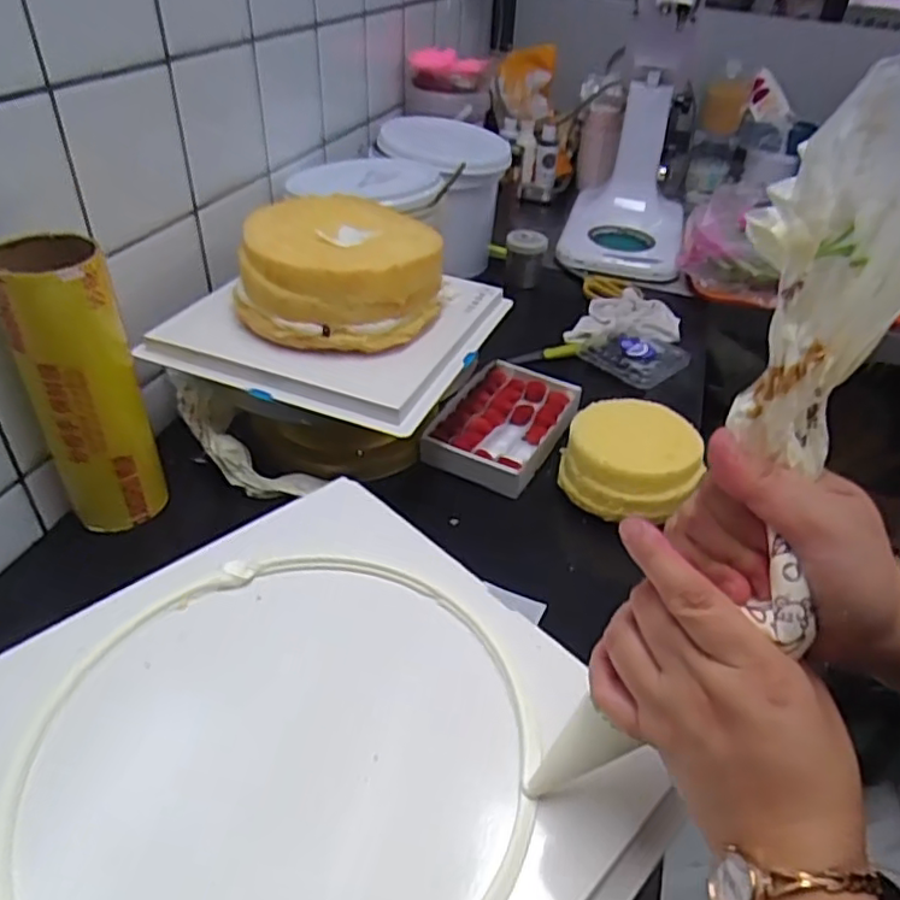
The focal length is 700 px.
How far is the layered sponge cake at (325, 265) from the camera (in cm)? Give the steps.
Opposite edges: (237, 279), (443, 279)
Actual span ~ 20.7 cm
Span in the image = 443 - 237 = 206 px
Depth = focal length * actual span / span in the image = 700 * 20.7 / 206 = 70.3 cm
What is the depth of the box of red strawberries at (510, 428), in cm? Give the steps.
Opposite edges: (447, 403), (555, 447)
Actual span ~ 13.7 cm
Span in the image = sqrt((555 - 447)**2 + (447 - 403)**2) = 117 px
Depth = focal length * actual span / span in the image = 700 * 13.7 / 117 = 82.0 cm
